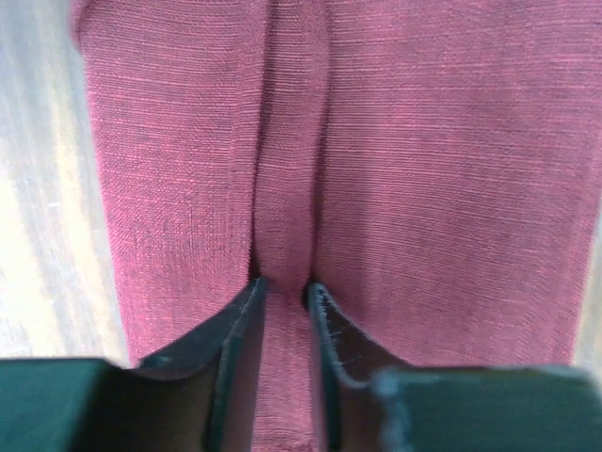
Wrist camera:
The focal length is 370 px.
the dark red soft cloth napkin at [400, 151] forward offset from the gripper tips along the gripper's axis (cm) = 2.3
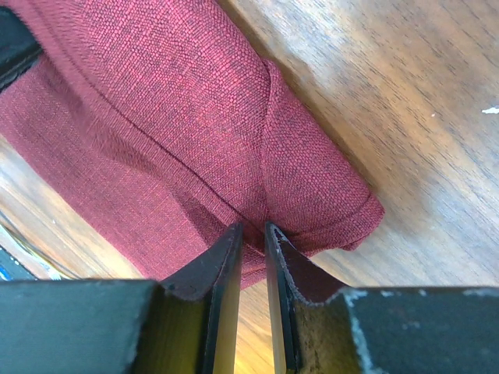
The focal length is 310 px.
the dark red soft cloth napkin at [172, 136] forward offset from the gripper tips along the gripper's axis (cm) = 2.3
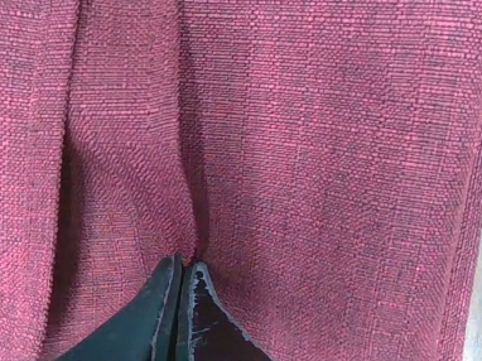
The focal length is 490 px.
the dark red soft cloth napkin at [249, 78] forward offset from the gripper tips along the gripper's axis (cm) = 2.8
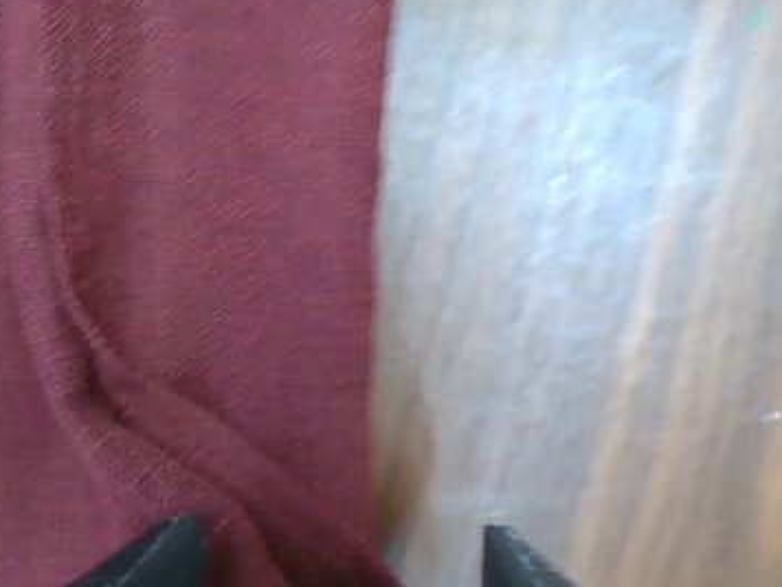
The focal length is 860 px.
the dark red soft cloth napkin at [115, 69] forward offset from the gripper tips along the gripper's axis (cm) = 6.7
